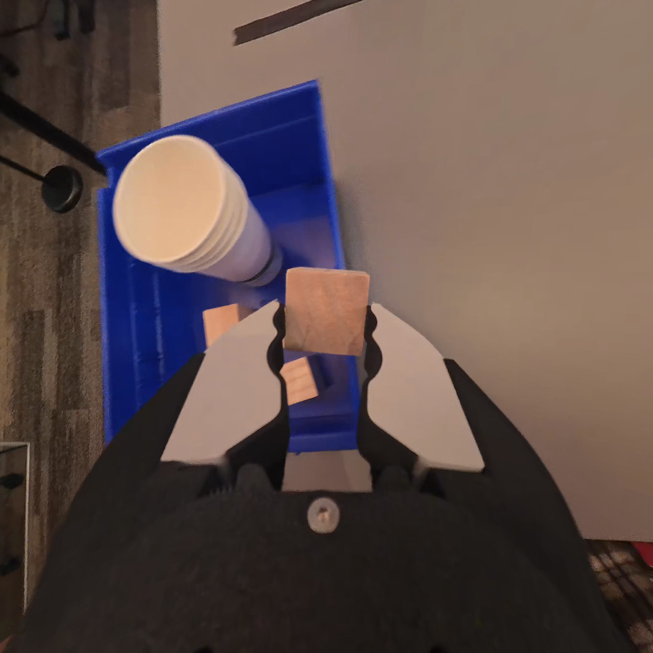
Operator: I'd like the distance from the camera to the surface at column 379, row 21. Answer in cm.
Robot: Looks like 31.0 cm.
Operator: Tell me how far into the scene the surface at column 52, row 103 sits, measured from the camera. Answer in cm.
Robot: 147.1 cm or so.
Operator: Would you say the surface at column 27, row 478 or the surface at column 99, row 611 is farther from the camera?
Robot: It's the surface at column 27, row 478.
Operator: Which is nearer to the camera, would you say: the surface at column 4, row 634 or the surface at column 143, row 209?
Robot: That would be the surface at column 143, row 209.
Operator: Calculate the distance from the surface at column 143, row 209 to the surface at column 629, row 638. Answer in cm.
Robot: ~57.1 cm
